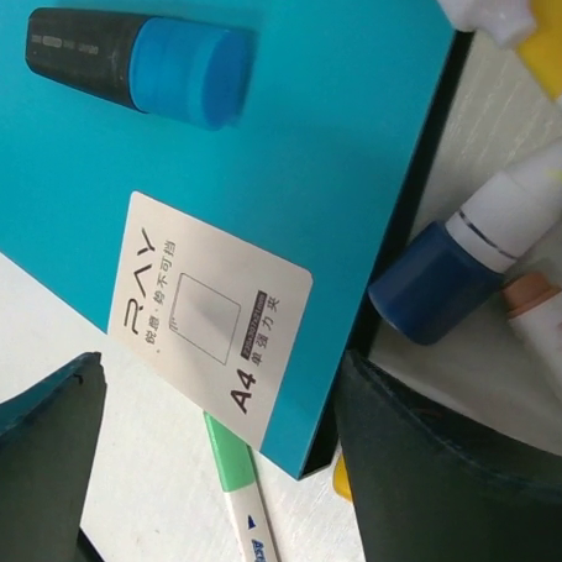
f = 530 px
Measured against the claw, the blue-capped marker @ (442, 279) lies right.
The gap from the gripper tips to the green highlighter @ (235, 462) is around 6.1 cm.
